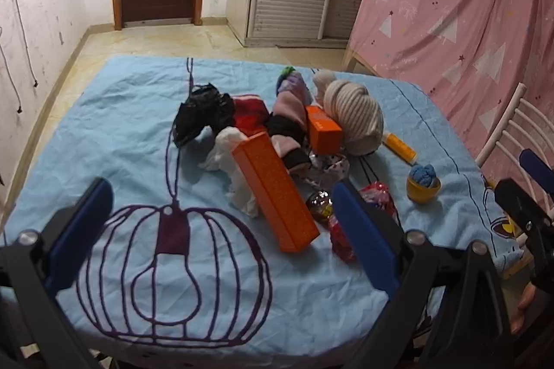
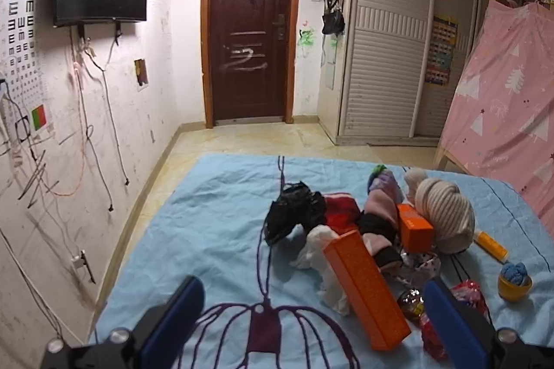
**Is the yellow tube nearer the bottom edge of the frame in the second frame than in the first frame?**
Yes

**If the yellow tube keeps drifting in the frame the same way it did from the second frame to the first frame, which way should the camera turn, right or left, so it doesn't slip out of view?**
Left

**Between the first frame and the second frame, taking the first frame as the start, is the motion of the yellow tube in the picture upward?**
No

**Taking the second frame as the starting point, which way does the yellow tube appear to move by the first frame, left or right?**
Left

